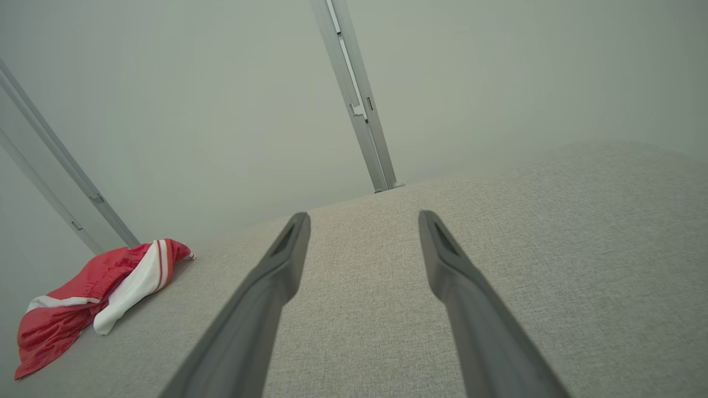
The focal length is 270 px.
<question>What depth does the camera see the garment at x=93, y=293 at?</question>
<answer>~16.0 inches</answer>
<question>What depth does the camera see the spot at x=399, y=150 at?</question>
<answer>~27.6 inches</answer>
<question>What depth does the camera see the spot at x=558, y=161 at?</question>
<answer>~15.5 inches</answer>
<question>What depth does the camera see the spot at x=77, y=305 at?</question>
<answer>~15.7 inches</answer>
<question>What depth does the camera see the spot at x=587, y=115 at?</question>
<answer>~23.9 inches</answer>
<question>What depth does the camera see the spot at x=615, y=163 at?</question>
<answer>~13.7 inches</answer>
